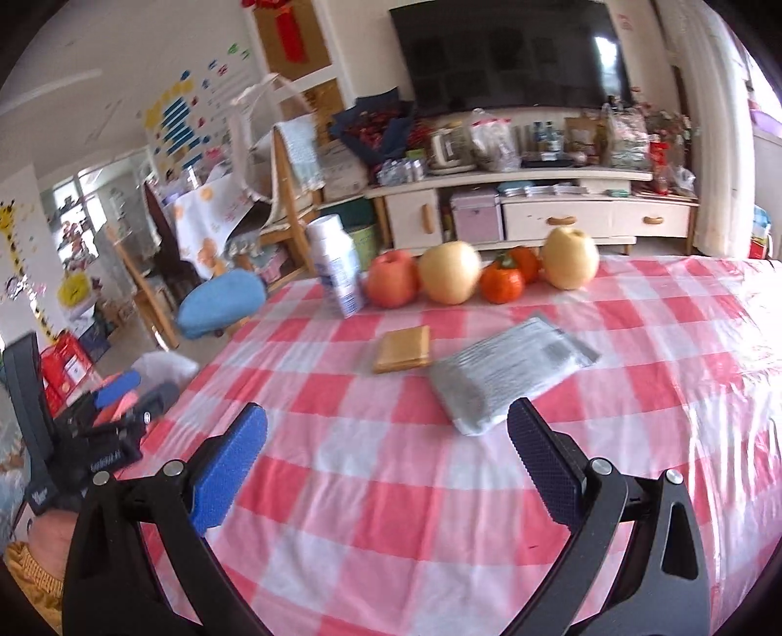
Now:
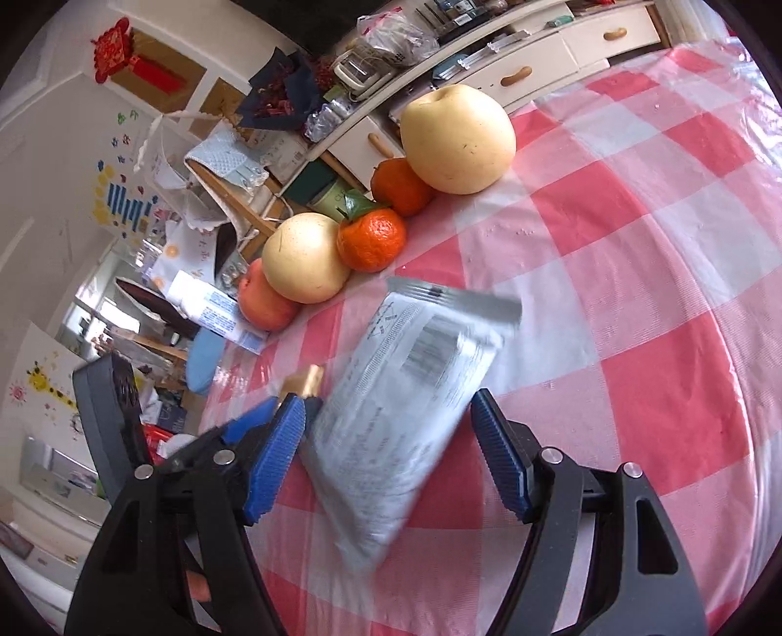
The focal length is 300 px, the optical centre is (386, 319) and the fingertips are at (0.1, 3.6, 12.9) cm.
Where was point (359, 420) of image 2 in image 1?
[508, 360]
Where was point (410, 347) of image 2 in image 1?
[547, 344]
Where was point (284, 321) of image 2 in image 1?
[401, 303]
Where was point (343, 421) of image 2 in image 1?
[493, 357]
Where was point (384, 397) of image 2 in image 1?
[529, 356]
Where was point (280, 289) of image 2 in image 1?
[428, 280]
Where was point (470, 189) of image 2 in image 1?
[564, 286]
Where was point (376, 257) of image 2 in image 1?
[508, 295]
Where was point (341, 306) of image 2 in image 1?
[464, 313]
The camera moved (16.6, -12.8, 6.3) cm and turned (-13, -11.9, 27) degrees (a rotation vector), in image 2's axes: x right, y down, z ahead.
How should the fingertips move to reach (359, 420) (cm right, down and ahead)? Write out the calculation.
Match in image 1: (508, 360)
Lens distortion: too large to triangulate
Depth ~ 14.0 cm
Right of the camera ~ -1.3 cm
Down from the camera ~ 4.9 cm
From the fingertips = (right, down, depth) - fingertips = (-1.3, 4.9, 14.0) - (0.1, 3.6, 12.9) = (-1.4, 1.3, 1.1) cm
Between the fingers? maybe
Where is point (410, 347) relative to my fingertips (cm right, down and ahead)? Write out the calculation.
Match in image 1: (547, 344)
Lens distortion: too large to triangulate
Depth ~ 14.0 cm
Right of the camera = (x - centre x) * depth / focal length = (410 - 386) * 14.0 / 300 = 1.1 cm
Down from the camera = (y - centre y) * depth / focal length = (347 - 319) * 14.0 / 300 = 1.3 cm
From the fingertips = (right, down, depth) - fingertips = (1.1, 1.3, 14.0) - (0.1, 3.6, 12.9) = (1.0, -2.3, 1.1) cm
Between the fingers? no
